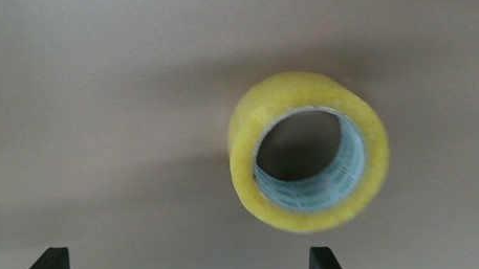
### What is the projected distance from the fingertips to the tape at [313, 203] along the approach direction? No need to be exact. Use a full sentence.
Along the gripper's pointing direction, the tape lies ahead of the fingertips by 13 centimetres.

### Is the tape positioned to the left or right of the gripper in this frame? Use a full sentence.
To center on the tape, the arm must translate right.

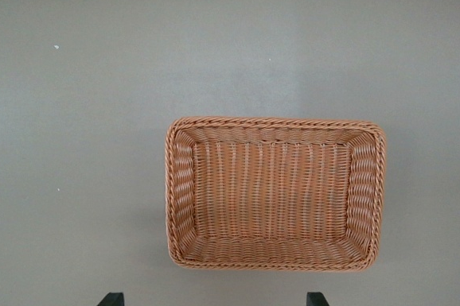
### What is the projected distance from the fingertips to the brown basket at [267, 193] along the approach direction? No need to be exact. Use a full sentence.
Along the gripper's pointing direction, the brown basket lies ahead of the fingertips by 38 centimetres.

### Is the brown basket positioned to the left or right of the gripper in this frame? Use a full sentence.
To center on the brown basket, the arm must translate right.

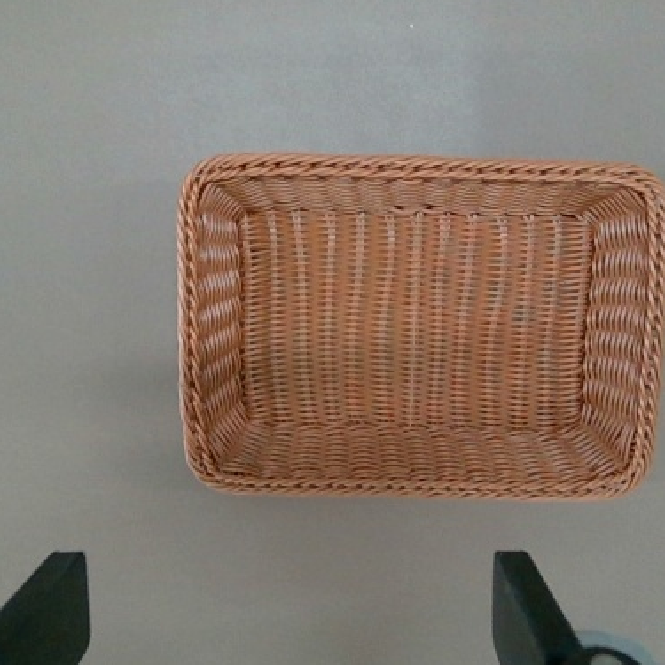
### What is the projected distance from the fingertips to the brown basket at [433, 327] along the approach direction? No need to be exact. Use a full sentence.
Along the gripper's pointing direction, the brown basket lies ahead of the fingertips by 38 centimetres.

### Is the brown basket positioned to the left or right of the gripper in this frame? Use a full sentence.
To center on the brown basket, the arm must translate right.

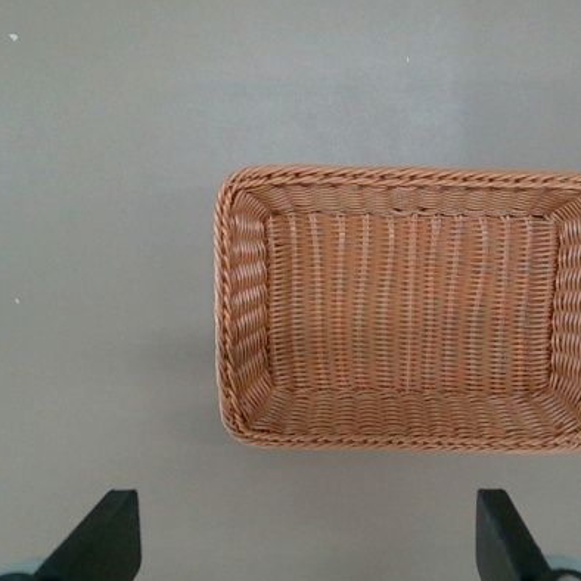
### What is the projected distance from the fingertips to the brown basket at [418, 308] along the approach direction? No need to be exact. Use a full sentence.
Along the gripper's pointing direction, the brown basket lies ahead of the fingertips by 38 centimetres.

### Is the brown basket positioned to the left or right of the gripper in this frame? Use a full sentence.
To center on the brown basket, the arm must translate right.

